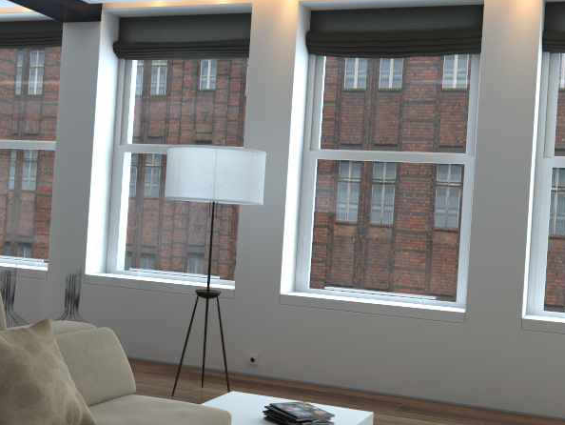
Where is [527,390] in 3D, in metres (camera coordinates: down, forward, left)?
(1.25, 6.01, -1.73)

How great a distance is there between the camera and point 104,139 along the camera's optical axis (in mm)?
7500

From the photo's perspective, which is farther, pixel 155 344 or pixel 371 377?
pixel 155 344

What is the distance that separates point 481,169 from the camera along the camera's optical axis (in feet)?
20.2

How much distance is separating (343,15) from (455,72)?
1019mm

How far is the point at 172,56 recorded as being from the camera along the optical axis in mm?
7410

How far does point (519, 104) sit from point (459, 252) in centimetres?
121

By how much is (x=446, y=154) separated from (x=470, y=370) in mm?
1658

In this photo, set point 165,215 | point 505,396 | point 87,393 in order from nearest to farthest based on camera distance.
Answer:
point 87,393 < point 505,396 < point 165,215

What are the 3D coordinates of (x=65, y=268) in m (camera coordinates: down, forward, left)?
(0.49, 7.41, 1.92)

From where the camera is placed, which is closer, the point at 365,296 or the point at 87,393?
the point at 87,393

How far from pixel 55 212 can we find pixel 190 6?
2176 millimetres

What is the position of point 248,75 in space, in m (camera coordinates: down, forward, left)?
(-1.11, 6.84, 0.27)

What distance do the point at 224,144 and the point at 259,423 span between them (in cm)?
334

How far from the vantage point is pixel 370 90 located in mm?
6861

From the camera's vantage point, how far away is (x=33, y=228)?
7944 mm

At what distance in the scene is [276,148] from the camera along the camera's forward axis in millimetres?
6734

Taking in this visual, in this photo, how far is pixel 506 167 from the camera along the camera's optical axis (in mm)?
6104

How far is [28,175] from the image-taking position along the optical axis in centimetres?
798

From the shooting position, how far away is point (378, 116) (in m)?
6.83

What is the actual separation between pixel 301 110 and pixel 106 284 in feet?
7.40

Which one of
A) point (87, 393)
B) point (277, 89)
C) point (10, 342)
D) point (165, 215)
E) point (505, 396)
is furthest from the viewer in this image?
point (165, 215)
